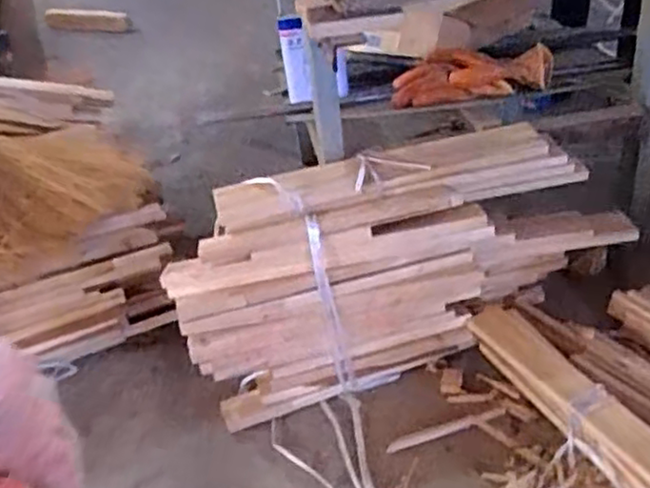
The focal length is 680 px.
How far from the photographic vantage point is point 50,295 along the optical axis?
1115 mm

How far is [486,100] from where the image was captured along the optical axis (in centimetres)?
114.3

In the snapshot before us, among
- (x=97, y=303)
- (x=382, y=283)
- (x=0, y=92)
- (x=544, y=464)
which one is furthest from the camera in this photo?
(x=0, y=92)

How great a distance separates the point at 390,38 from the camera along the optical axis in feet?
4.106

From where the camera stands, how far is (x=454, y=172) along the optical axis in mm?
1012

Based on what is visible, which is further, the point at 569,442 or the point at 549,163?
the point at 549,163

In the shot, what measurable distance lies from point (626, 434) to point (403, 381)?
32.9 centimetres

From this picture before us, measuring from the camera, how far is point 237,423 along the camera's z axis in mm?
1022

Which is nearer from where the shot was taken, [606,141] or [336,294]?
[336,294]

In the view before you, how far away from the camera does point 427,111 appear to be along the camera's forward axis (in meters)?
1.145

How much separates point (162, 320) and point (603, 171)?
2.730ft

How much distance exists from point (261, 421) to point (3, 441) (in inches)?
25.67

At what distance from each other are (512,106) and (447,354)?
0.430m

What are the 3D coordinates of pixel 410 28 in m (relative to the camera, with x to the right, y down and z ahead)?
(0.154, -0.389, 1.222)

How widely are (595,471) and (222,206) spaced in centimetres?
63.1

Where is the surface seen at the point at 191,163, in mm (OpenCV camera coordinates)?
(-359, -217, 1833)

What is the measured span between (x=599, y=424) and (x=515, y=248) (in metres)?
0.310

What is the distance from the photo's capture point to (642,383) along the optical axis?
968mm

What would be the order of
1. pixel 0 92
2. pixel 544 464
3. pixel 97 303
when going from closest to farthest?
pixel 544 464 < pixel 97 303 < pixel 0 92

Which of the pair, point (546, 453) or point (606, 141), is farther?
point (606, 141)

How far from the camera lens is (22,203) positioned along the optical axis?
1093 mm

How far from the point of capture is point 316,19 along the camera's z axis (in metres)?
0.723

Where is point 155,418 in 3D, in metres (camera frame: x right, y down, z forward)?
(-0.267, 0.276, 1.076)
